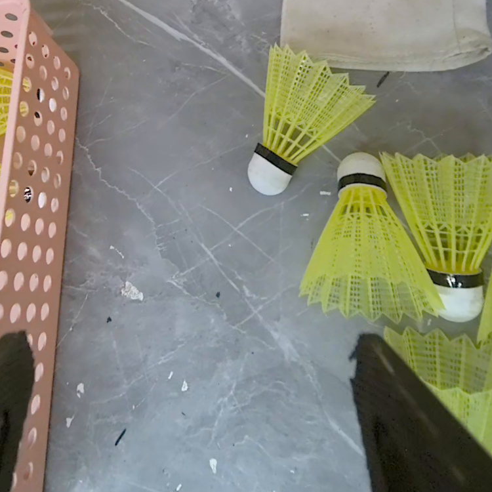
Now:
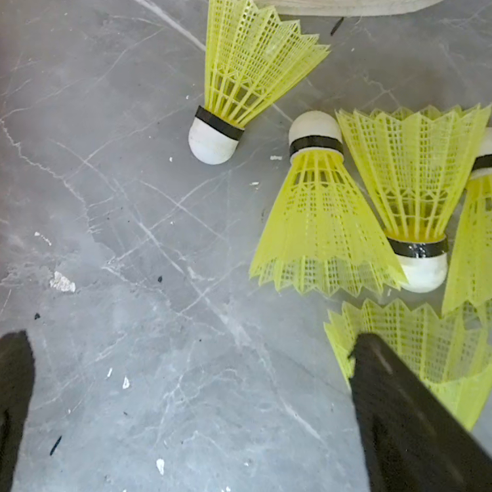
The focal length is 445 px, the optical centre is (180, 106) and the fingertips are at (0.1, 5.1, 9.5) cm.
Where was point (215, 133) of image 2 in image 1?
[272, 167]
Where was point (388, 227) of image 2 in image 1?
[427, 259]
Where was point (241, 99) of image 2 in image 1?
[296, 138]
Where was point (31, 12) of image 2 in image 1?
[115, 59]
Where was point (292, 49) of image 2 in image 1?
[342, 97]
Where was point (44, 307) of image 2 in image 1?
[115, 312]
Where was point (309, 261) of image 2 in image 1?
[354, 287]
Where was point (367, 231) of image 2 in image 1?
[408, 262]
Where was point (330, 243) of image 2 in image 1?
[373, 271]
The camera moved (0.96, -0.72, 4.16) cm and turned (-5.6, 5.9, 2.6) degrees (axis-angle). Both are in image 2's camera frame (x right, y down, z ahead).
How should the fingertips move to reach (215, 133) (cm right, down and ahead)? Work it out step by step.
In image 1: (272, 167)
Lens distortion: small, but non-square pixels can throw off triangulation
Estimated depth ≈ 22.5 cm
Right of the camera = (x − centre x) × depth ÷ focal length = (215 − 180) × 22.5 ÷ 445 = 1.8 cm
Down from the camera = (y − centre y) × depth ÷ focal length = (133 − 106) × 22.5 ÷ 445 = 1.4 cm
Offset = (right, down, depth) − fingertips = (1.8, 1.4, 22.5) − (0.1, 5.1, 9.5) = (1.7, -3.7, 13.0) cm
Would closing now pinch that exact spot? no
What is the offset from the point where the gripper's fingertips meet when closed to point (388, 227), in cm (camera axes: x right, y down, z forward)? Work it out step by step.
In image 1: (427, 259)
Lens distortion: small, but non-square pixels can throw off triangulation
Estimated depth ≈ 20.5 cm
Right of the camera ≈ 9.6 cm
Down from the camera ≈ 5.2 cm
Offset = (right, down, depth) − fingertips = (9.6, 5.2, 20.5) − (0.1, 5.1, 9.5) = (9.5, 0.1, 11.0) cm
Would closing now pinch that exact spot? no
